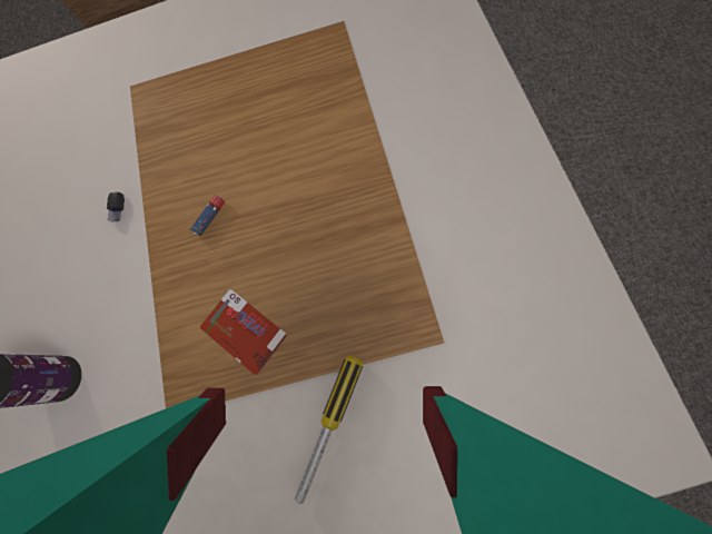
### The screwdriver at <332, 418> closer than 20 cm to the fingertips? Return JSON.
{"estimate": false}

### For alignment with the battery at <207, 215>, how should the TCP move across and up or down in its own frame? In cm, please. Return JSON. Positive means right and down.
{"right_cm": -16, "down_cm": -8}

### How far does the hand need to go straight ahead to be even with the battery at <207, 215>? In cm, please. Return JSON.
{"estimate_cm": 33}

### sideways move needed to align with the card at <243, 332>? In cm, please. Return JSON. Positive means right.
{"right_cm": -11}

### Which way to the spot at <525, 332> from the tool tip, left or right? Return JSON.
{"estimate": "right"}

### left/right + up/down from the tool axis to the spot at <517, 239>
In cm, please. Return JSON. Count right and down as positive.
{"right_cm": 19, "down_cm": -5}

